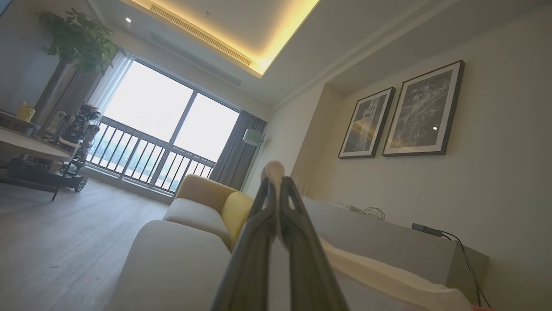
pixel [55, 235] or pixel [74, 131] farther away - pixel [74, 131]
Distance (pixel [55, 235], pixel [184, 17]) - 299 centimetres
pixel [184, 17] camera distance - 288 centimetres
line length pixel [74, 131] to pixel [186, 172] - 178 centimetres
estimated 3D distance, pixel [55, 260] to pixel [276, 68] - 279 centimetres
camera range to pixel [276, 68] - 281 centimetres
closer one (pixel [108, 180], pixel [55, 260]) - pixel [55, 260]
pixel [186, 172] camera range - 382 centimetres
